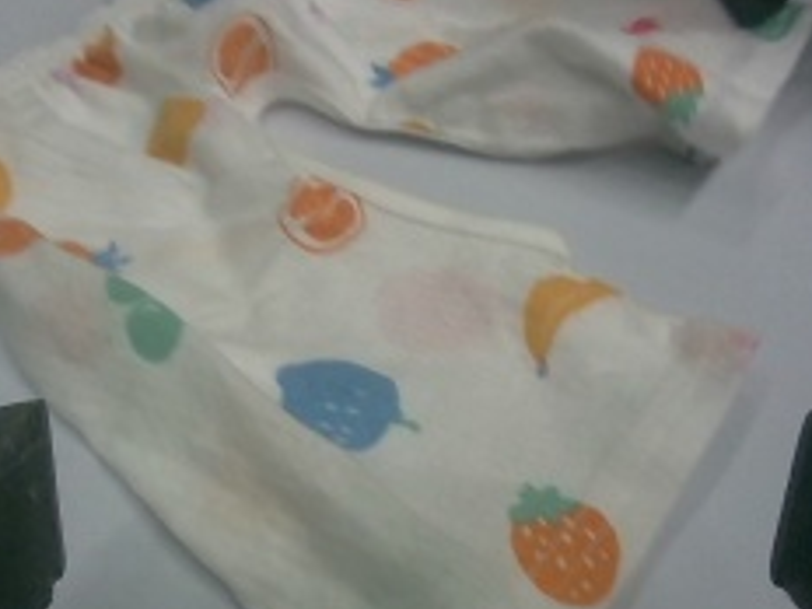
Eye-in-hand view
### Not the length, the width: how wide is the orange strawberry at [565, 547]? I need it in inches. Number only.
0.9

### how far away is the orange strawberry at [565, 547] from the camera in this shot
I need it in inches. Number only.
6.4

